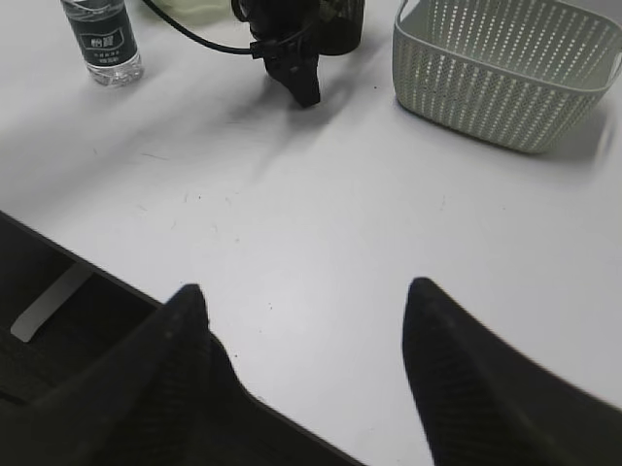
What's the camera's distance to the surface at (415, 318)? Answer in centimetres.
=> The camera sees the surface at (415, 318) at a depth of 11.0 cm.
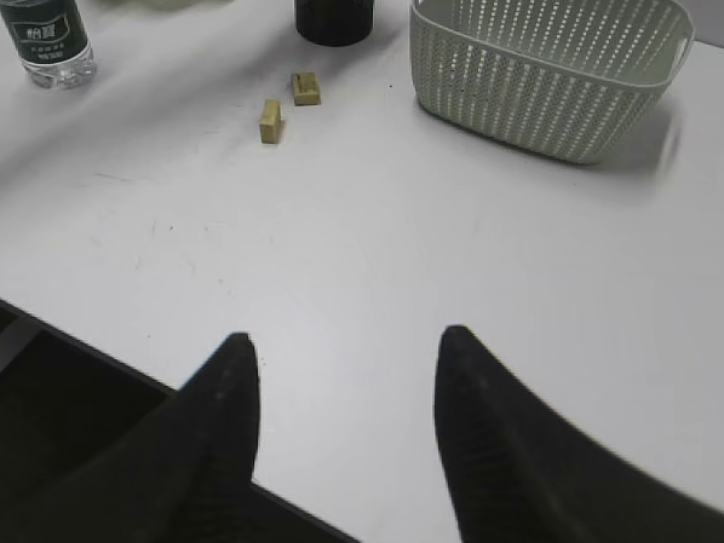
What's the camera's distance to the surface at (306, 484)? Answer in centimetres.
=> The camera sees the surface at (306, 484) at a depth of 32.7 cm.
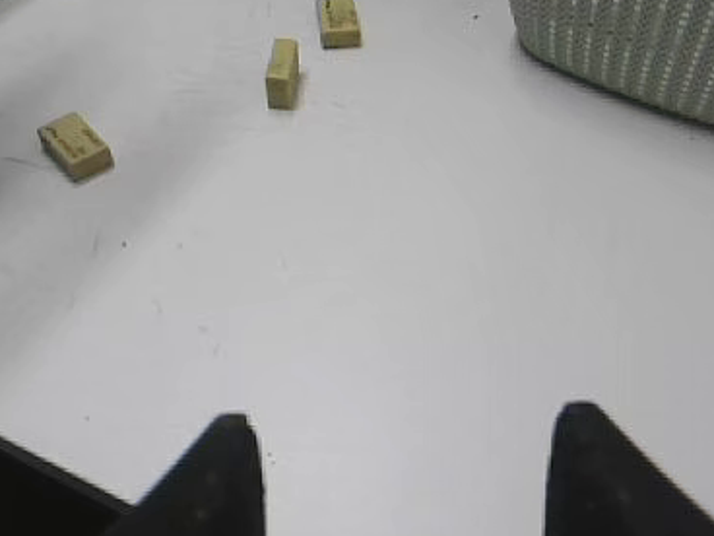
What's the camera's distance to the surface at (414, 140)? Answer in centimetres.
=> The camera sees the surface at (414, 140) at a depth of 48.0 cm.
